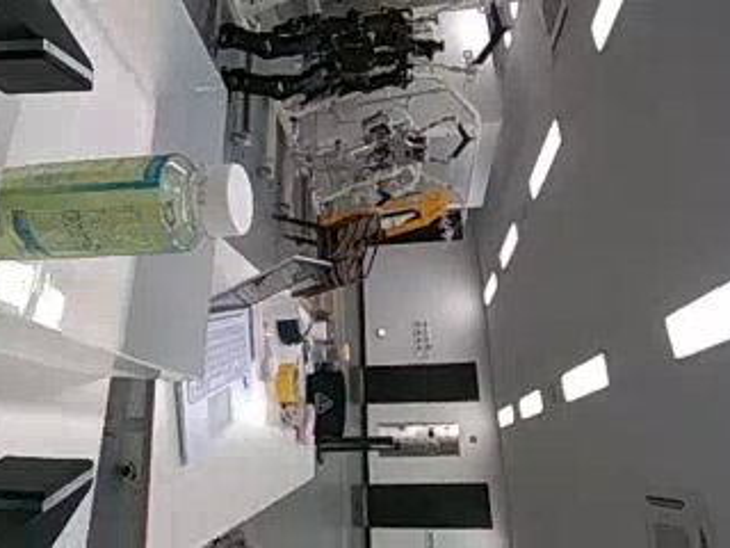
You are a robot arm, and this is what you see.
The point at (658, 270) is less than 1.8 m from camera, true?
no

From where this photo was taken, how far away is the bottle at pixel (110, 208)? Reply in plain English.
The bottle at pixel (110, 208) is at a depth of 0.249 m.

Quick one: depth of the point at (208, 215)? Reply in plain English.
The point at (208, 215) sits 0.254 m from the camera.

